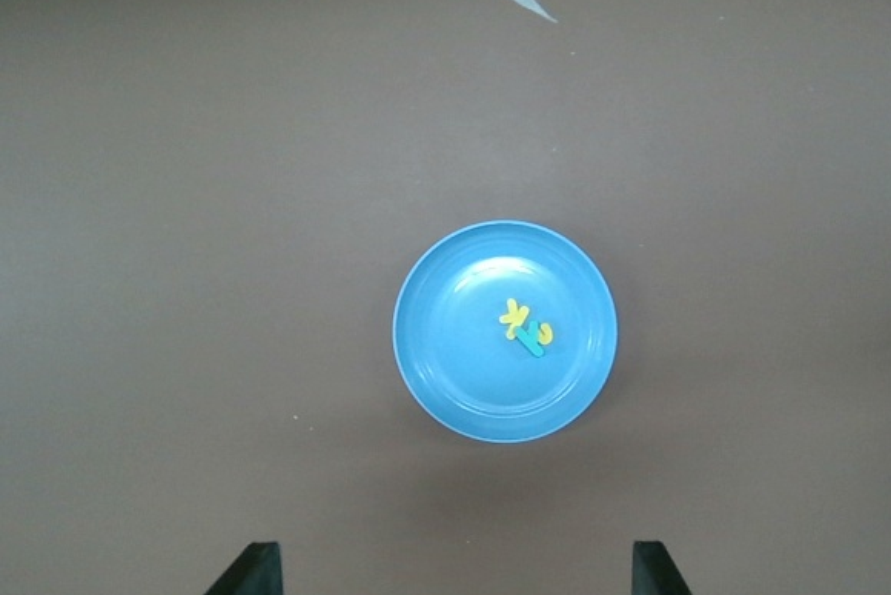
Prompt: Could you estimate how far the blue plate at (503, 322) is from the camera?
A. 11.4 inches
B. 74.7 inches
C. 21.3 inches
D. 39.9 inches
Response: C. 21.3 inches

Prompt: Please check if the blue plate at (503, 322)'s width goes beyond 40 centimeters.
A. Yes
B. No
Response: B. No

